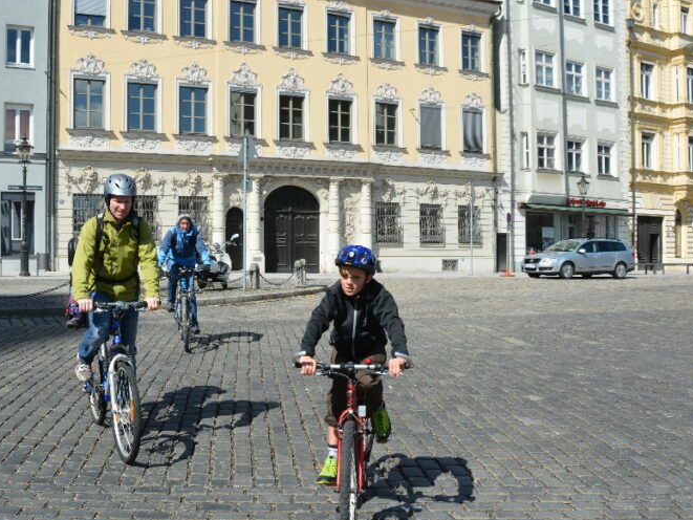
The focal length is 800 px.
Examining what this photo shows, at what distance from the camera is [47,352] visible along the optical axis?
9.89 meters

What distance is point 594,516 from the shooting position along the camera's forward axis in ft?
13.9

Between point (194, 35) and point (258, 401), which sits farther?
point (194, 35)

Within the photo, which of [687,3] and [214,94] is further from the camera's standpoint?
[687,3]

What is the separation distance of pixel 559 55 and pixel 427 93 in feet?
27.1

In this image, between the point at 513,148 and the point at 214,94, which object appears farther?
the point at 513,148

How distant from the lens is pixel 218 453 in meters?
5.30

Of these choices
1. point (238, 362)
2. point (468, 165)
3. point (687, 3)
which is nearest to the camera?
point (238, 362)

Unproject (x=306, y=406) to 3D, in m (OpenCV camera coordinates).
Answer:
(-0.35, 1.26, 6.89)

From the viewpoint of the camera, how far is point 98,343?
5552 millimetres

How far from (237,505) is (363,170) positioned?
102ft

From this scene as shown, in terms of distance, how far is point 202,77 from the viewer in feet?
105

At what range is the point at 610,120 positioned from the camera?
42.8m

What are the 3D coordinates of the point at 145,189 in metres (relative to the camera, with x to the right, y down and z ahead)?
(-7.84, -2.76, 30.85)

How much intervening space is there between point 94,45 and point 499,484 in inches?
1154

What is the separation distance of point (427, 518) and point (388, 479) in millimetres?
634

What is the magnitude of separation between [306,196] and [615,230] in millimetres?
17867

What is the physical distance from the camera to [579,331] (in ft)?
42.2

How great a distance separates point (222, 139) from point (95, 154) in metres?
5.13

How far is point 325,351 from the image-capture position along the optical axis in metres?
10.5

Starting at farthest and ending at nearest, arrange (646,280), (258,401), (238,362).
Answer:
(646,280)
(238,362)
(258,401)

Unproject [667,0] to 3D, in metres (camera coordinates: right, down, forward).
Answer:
(17.59, -14.27, 45.89)

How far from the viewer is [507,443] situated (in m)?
5.71
